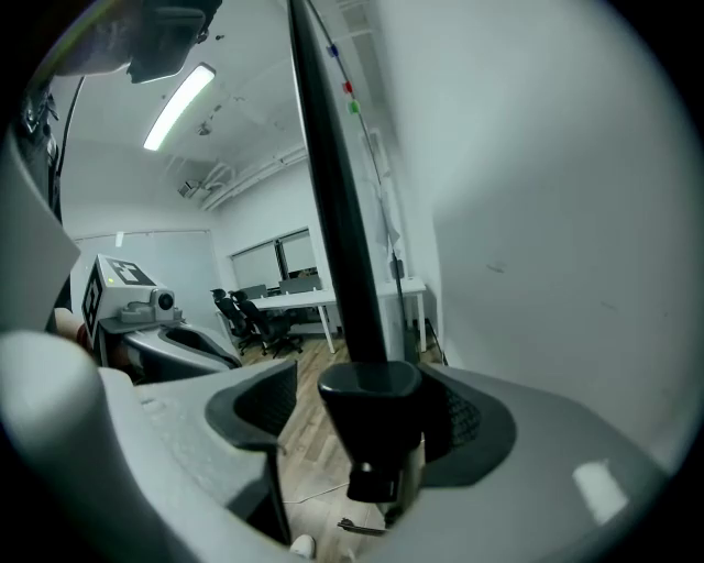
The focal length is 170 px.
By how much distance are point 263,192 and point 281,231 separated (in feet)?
2.652

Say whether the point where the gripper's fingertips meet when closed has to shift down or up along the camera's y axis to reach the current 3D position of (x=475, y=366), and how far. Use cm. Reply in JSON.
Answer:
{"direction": "down", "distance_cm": 39.8}

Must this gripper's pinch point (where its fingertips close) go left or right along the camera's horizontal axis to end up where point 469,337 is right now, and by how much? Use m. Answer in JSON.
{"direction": "right", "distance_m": 0.692}

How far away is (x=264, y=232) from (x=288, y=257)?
0.631 m

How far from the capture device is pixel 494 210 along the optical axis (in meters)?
0.429

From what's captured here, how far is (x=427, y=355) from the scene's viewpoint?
5.391 feet

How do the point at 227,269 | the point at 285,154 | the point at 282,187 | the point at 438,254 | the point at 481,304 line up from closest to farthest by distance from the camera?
the point at 481,304
the point at 438,254
the point at 285,154
the point at 282,187
the point at 227,269

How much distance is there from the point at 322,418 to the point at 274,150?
145.52 inches

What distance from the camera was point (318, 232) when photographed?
2.429 meters

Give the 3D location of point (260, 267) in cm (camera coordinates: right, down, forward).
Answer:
(-177.9, -30.4, 302.3)

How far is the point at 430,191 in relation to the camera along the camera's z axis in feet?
3.658

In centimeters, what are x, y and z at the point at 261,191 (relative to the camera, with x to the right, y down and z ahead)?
(-158.2, -161.8, 251.8)

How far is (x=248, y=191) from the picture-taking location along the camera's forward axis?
2583 mm

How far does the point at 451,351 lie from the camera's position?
3.936 feet

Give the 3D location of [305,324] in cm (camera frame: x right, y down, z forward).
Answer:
(-88.7, 81.5, 312.4)

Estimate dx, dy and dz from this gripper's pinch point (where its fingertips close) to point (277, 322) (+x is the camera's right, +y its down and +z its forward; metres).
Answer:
(-0.991, 0.488, 2.028)

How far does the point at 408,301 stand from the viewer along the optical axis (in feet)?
7.416

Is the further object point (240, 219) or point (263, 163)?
point (240, 219)

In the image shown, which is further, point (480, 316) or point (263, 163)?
point (263, 163)

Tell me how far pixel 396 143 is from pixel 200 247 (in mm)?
3815

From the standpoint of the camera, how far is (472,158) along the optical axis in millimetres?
452

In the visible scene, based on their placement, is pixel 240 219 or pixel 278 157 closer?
pixel 278 157

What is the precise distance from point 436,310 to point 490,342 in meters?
1.197

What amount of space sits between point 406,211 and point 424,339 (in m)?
1.617

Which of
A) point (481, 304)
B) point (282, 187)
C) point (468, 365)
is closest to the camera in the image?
point (481, 304)

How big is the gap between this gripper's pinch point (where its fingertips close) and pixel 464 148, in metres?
0.833

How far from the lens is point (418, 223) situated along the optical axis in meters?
1.913
